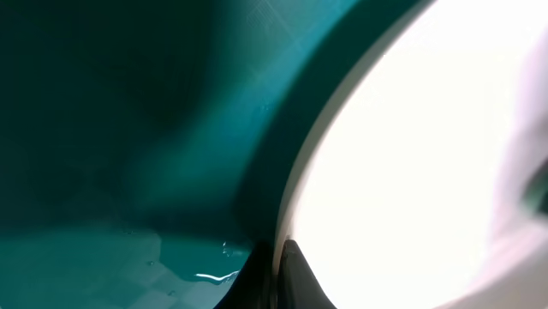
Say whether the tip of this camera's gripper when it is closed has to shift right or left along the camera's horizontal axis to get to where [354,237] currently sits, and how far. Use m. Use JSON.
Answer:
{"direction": "right", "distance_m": 0.032}

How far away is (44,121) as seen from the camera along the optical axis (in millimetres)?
63

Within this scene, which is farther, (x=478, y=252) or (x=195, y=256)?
(x=478, y=252)

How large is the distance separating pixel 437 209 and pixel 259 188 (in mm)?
81

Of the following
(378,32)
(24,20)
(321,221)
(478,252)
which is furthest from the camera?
(478,252)

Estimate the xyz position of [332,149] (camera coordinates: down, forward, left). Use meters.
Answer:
(-0.002, 0.089, -0.019)

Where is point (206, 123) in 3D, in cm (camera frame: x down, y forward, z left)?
(-0.8, 7.4, 1.8)

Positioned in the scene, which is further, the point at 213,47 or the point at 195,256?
the point at 195,256

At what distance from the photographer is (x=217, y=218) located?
89mm

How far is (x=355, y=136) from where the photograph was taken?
0.296 feet

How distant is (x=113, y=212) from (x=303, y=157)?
0.057m

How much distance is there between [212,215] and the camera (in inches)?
3.46

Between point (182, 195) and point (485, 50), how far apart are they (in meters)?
0.109

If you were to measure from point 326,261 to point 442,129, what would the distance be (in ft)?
0.216

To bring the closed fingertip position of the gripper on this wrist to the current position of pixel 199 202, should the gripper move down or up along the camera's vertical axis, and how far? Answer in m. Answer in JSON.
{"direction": "up", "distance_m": 0.019}

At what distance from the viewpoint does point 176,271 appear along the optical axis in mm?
94

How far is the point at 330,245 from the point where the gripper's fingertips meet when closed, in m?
0.025

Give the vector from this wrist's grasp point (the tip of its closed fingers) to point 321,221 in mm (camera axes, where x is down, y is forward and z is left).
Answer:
(-10, 4, -18)

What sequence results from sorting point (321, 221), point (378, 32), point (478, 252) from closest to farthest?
1. point (378, 32)
2. point (321, 221)
3. point (478, 252)

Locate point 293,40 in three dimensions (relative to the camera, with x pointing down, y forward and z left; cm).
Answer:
(-2.9, 7.0, -0.5)

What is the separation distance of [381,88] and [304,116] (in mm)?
27

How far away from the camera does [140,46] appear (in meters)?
0.062

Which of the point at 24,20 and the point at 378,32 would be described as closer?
the point at 24,20

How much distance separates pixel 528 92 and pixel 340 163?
0.264ft

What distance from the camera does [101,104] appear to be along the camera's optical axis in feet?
0.213

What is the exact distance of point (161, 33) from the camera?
62 mm

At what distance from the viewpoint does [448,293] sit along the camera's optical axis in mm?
146
